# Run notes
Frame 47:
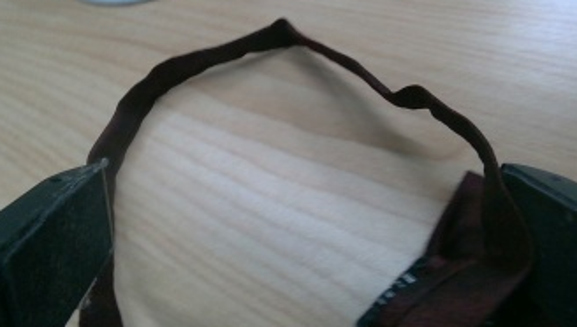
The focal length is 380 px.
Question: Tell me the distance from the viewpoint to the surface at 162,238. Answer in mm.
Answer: 133 millimeters

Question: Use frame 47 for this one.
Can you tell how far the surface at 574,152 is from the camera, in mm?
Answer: 125 millimeters

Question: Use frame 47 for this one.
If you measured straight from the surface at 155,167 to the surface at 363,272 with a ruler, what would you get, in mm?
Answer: 87 millimeters

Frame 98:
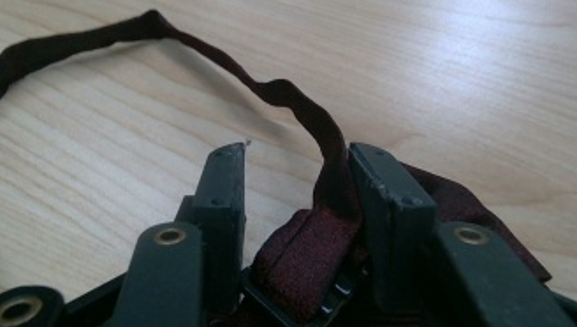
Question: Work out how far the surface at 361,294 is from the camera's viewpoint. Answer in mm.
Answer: 85 millimeters

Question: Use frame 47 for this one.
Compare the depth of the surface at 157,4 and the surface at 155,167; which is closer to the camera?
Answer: The surface at 155,167

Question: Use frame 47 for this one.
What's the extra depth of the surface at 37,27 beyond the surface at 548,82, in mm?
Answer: 70 millimeters

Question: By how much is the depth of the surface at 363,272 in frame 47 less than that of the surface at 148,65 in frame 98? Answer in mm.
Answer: 39 millimeters

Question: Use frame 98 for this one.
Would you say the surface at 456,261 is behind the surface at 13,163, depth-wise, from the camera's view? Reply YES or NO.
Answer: NO

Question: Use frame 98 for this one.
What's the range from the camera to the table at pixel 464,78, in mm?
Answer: 162 millimeters

